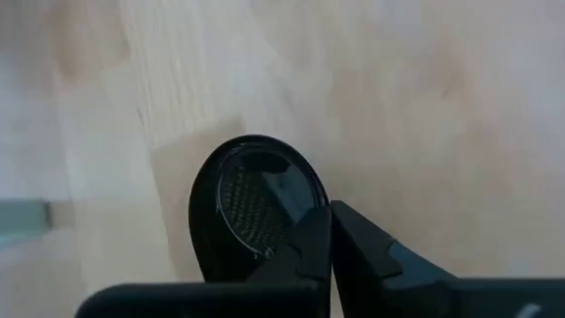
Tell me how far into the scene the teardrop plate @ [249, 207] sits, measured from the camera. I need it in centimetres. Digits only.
11.6
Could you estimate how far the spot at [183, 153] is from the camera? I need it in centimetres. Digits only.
15.1
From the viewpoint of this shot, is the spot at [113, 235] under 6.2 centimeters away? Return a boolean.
False
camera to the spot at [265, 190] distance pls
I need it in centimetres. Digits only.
11.5
